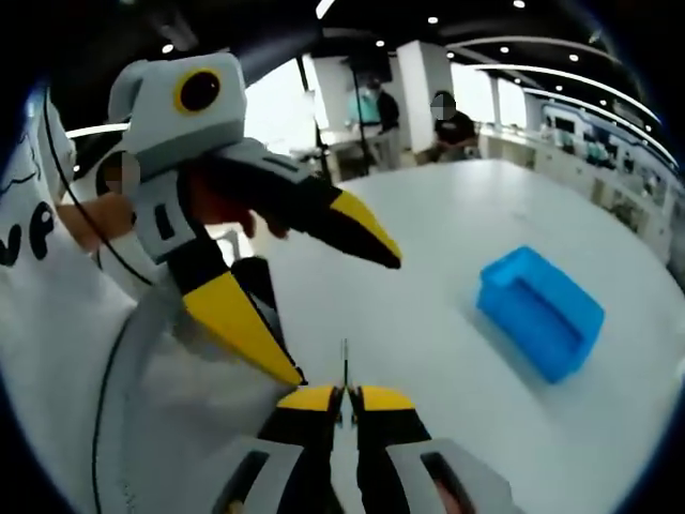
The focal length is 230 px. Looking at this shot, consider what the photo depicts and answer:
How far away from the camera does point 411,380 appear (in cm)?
20.8

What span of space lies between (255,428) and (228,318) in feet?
0.598

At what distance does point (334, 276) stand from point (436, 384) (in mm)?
220

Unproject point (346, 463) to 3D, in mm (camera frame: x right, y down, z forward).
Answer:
(1, 171, 151)

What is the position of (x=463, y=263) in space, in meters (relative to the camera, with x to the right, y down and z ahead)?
(0.190, -0.014, 0.329)

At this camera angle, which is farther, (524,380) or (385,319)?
(385,319)

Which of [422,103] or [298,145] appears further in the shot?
[422,103]

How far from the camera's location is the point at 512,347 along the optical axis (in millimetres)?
204

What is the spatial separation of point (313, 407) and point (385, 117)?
8.042ft

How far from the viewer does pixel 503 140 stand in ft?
7.022

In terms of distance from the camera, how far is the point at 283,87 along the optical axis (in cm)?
263.6

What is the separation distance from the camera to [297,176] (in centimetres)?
11.7

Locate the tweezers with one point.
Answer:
(345, 367)

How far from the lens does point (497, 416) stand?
15.2 centimetres

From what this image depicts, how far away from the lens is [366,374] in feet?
0.732

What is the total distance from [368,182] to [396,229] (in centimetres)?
33.3

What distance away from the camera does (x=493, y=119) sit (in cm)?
329.5

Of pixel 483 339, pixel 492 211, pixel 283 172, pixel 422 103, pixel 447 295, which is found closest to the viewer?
pixel 283 172
